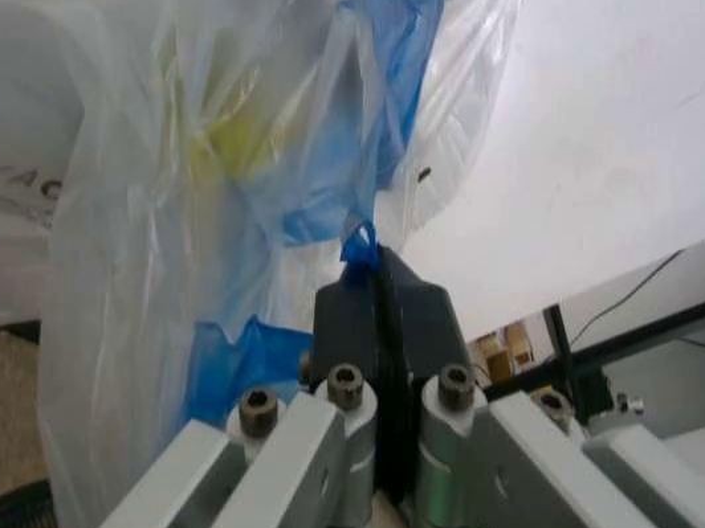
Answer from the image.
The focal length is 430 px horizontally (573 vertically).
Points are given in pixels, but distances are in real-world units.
**how far the spot at pixel [697, 183] from the spot at pixel [555, 131]**
About 22.7 cm apart.

**Work out how far the spot at pixel [418, 361] is from the camera's viewpoint.**
The camera is 9.7 cm from the spot at pixel [418, 361].

**What is the depth value of the spot at pixel [541, 420]?**
7.4 cm, roughly.

**Now find how far the spot at pixel [541, 420] is from the spot at pixel [404, 310].**
About 4.2 cm apart.

**closest to cam between the spot at pixel [683, 195] and the spot at pixel [404, 310]?**
The spot at pixel [404, 310] is in front.

**Please compute the straight-line distance between the spot at pixel [683, 195] and the spot at pixel [418, 361].**
About 56.7 cm apart.

**How far away does the spot at pixel [697, 183] sit from the point where this was shot?**
Somewhere near 50.5 cm.

**How far is the spot at pixel [555, 131] from me, looking through this camera?**
41.0 cm from the camera.

